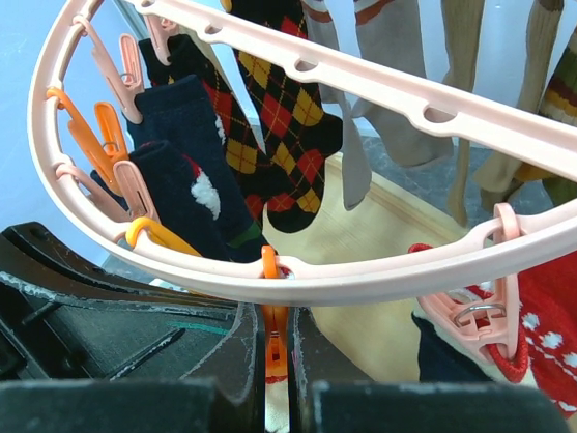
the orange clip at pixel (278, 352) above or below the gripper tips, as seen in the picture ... below
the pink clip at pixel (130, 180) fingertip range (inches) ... 3.7
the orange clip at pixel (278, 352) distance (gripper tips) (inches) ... 0.7
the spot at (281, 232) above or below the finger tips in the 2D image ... above
